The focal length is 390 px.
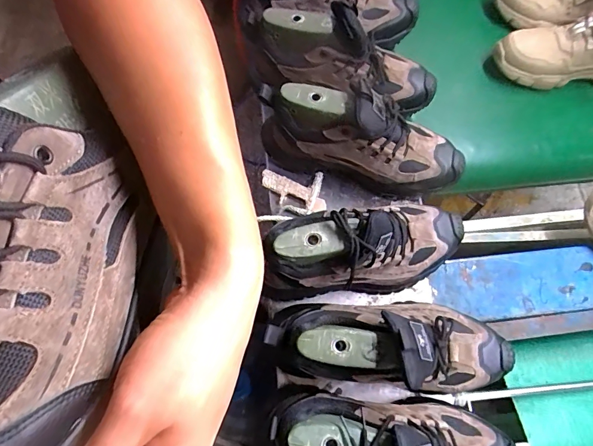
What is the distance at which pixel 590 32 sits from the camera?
65.4 centimetres

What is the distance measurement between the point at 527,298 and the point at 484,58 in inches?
18.36

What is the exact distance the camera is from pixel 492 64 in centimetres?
73.5

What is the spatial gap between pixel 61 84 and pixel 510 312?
0.621 m

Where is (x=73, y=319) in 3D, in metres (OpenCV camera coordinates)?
(-0.109, 0.047, 0.191)

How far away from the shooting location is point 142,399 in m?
0.173

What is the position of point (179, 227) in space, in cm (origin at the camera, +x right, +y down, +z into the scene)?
(-6.5, 0.3, 21.9)

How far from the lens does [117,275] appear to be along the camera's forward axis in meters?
0.219

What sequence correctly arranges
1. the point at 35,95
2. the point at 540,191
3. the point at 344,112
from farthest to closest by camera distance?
1. the point at 540,191
2. the point at 344,112
3. the point at 35,95

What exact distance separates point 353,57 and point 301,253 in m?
0.320

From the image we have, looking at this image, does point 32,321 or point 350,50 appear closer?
point 32,321

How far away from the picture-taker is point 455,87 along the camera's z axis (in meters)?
0.868

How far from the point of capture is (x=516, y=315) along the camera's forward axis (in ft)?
1.914

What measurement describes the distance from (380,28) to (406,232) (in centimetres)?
39.1

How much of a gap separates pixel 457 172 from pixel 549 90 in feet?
1.182

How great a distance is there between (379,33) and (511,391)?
622mm

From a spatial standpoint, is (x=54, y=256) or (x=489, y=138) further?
(x=489, y=138)

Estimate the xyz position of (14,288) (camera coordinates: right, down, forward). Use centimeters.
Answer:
(-12.9, 3.0, 18.0)

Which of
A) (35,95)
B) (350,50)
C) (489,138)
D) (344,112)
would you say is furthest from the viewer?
(489,138)

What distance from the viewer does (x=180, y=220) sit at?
0.715 ft

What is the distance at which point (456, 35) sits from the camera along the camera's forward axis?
86.6cm

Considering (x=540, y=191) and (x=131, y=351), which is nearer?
(x=131, y=351)

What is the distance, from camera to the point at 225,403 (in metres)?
0.191
